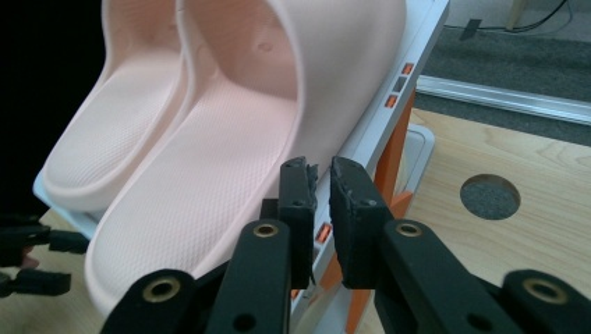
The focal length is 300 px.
Point (363, 305) has a depth from the camera of 24.7 cm.
In this image, the depth of point (574, 29) is roughly 111.4 cm.
From the viewpoint of this photo, point (524, 287) is 5.6 cm away.
Point (534, 63) sits 111.2 cm from the camera.
